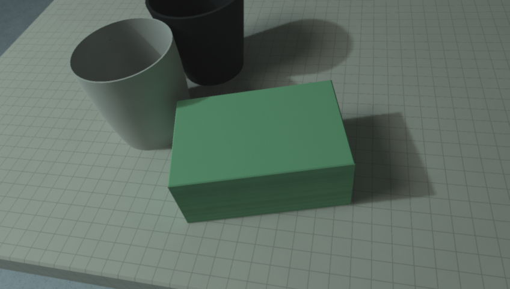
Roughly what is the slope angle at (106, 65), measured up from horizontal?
about 88°

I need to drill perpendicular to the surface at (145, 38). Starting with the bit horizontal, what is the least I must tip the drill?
about 1°

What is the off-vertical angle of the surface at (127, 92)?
about 1°

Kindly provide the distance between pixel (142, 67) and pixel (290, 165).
about 0.18 m

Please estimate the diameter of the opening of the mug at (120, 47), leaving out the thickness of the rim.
about 0.08 m

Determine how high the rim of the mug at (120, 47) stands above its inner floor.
about 0.08 m

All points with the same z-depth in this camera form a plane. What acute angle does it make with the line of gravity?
about 50°

